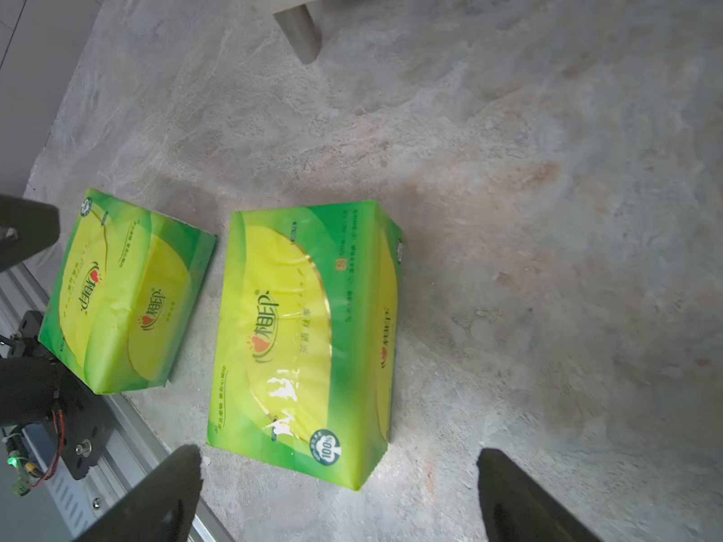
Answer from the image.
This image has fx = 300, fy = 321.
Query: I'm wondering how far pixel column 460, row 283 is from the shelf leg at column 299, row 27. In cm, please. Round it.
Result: about 22 centimeters
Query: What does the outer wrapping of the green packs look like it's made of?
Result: Thin, glossy plastic
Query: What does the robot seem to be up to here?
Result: Picking up green packages
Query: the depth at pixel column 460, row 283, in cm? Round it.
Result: about 20 centimeters
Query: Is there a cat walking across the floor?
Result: No, there is no cat in view.
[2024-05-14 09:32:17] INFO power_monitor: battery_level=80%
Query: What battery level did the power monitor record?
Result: 80%
